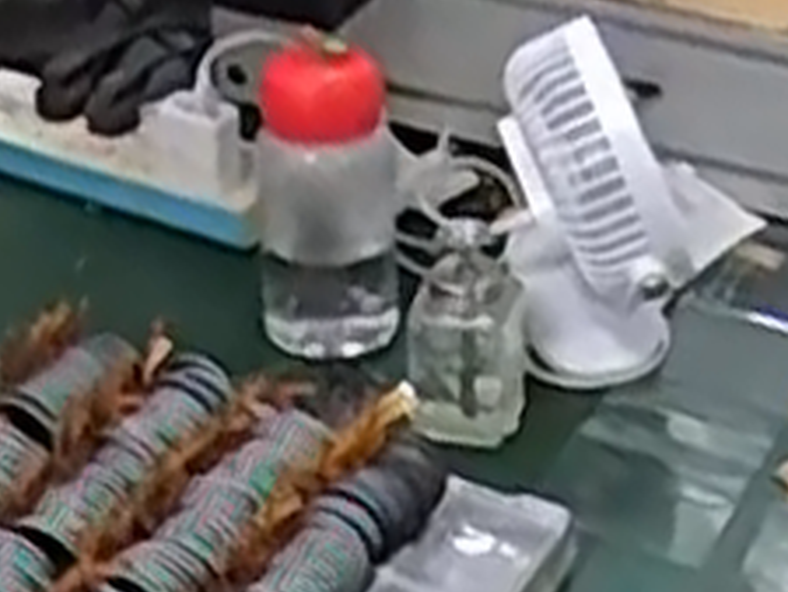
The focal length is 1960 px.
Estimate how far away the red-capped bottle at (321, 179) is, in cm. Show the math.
Edge pixels: (329, 41), (329, 361)
Actual size ≈ 18.0 cm
Size in pixels = 361 - 41 = 320 px
Depth = focal length · actual size / size in pixels = 1960 · 18.0 / 320 = 110.2 cm
